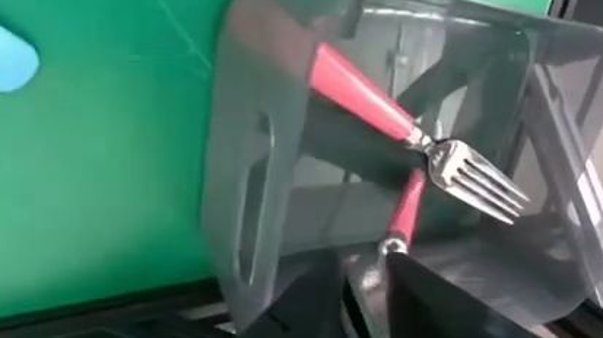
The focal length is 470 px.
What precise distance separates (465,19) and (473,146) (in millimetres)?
67

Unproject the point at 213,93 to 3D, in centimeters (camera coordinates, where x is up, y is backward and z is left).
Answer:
(2.7, -17.7, 3.2)

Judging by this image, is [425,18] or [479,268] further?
[479,268]

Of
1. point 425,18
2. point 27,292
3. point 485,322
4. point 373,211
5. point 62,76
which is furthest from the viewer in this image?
point 373,211

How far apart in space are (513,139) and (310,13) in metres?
0.181

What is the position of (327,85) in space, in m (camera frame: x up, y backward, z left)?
(0.033, -0.186, -0.010)

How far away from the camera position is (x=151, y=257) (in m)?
0.196

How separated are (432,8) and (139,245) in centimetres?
15.9

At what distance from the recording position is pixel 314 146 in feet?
0.683

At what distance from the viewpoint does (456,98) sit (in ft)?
0.768

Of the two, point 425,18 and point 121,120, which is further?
point 425,18

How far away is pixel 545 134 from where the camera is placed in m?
0.234

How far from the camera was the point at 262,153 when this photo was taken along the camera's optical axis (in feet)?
0.433

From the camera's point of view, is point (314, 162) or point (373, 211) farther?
point (373, 211)

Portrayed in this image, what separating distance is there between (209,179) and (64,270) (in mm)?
64

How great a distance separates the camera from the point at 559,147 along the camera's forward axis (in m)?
0.231

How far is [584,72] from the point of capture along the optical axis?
0.715 feet

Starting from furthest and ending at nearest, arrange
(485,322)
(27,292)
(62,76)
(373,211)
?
1. (373,211)
2. (27,292)
3. (62,76)
4. (485,322)

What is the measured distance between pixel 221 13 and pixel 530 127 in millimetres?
166

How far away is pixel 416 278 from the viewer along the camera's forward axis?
0.290 ft

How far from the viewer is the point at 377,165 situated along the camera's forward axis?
8.95 inches

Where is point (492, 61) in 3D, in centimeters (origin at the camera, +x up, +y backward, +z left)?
(5.3, -23.4, -9.5)

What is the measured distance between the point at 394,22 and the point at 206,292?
0.142 meters
